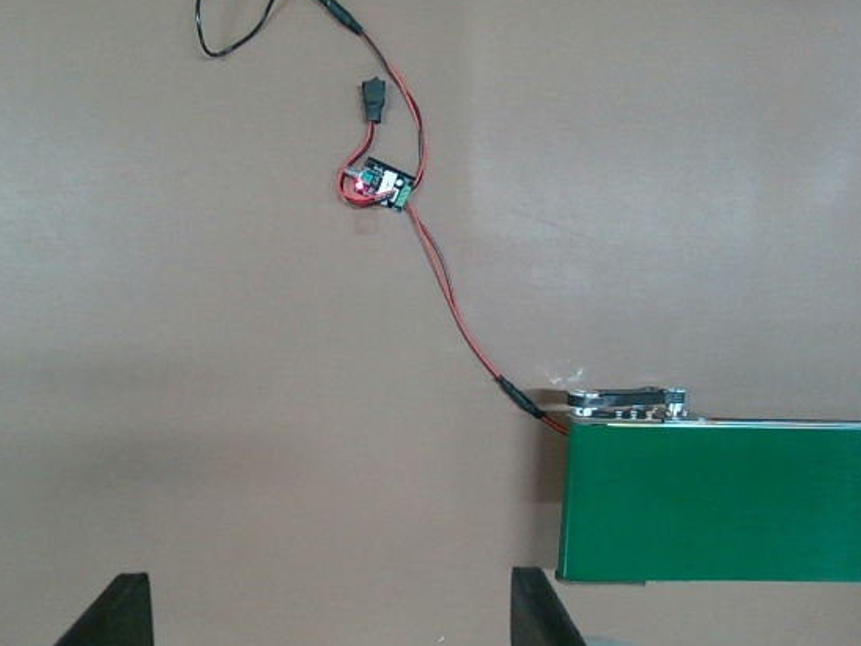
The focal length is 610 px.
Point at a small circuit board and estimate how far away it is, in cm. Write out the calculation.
Pixel: (376, 180)
Edge pixels: (359, 173), (409, 196)
Apparent size = sqrt((409 - 359)**2 + (196 - 173)**2) = 55 px
True size ~ 5.1 cm
Depth = focal length * true size / apparent size = 610 * 5.1 / 55 = 56.6 cm
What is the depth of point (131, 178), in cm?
56.7
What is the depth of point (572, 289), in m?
0.597
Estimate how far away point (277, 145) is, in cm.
56.8
